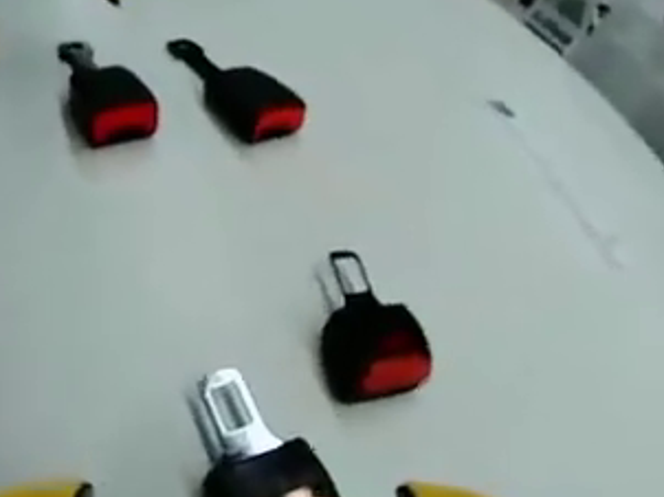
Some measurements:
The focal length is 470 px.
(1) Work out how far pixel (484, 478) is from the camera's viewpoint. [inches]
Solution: Roughly 9.1 in.
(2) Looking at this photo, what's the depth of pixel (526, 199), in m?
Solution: About 0.430 m from the camera.
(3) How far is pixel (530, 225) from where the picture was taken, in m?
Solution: 0.403 m from the camera.
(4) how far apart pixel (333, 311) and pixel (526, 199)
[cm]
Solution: Roughly 27.1 cm.
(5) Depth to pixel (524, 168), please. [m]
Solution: Somewhere near 0.470 m.
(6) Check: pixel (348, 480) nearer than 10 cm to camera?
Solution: no
